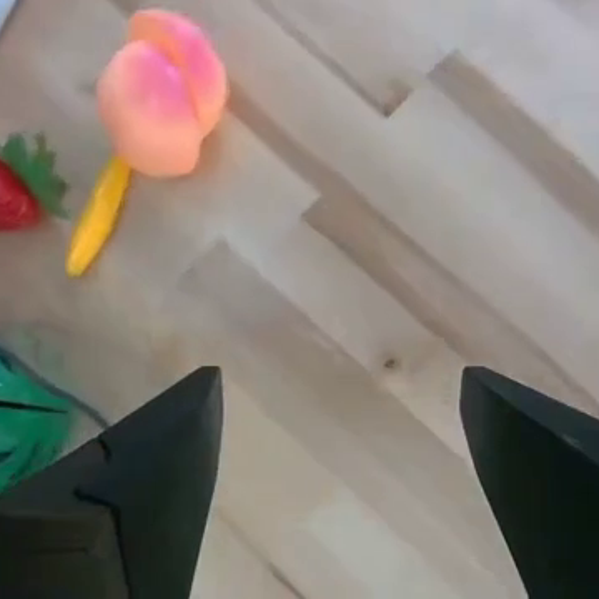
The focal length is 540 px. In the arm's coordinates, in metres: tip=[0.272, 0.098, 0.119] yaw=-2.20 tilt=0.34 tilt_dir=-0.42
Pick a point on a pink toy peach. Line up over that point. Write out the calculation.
Pink toy peach: at (163, 92)
Spot straight below the gripper: (352, 330)
Error right in the picture ~ -0.069 m
Error up in the picture ~ 0.092 m
Picture right, in the arm's axes = (cos(yaw), sin(yaw)) = (cos(-2.20), sin(-2.20)) = (-0.589, -0.808)
Picture up, in the arm's axes = (-sin(yaw), cos(yaw)) = (0.808, -0.589)
Move = error right * picture right + error up * picture up = -0.069 * (-0.589, -0.808) + 0.092 * (0.808, -0.589) = (0.115, 0.002) m
Target = tip + move = (0.272, 0.098) + (0.115, 0.002) = (0.387, 0.100) m
Distance to move = sqrt(0.115**2 + 0.002**2) = 0.115 m
Lined up before the move (within 0.02 m)? 0.115 >= 0.02, so no
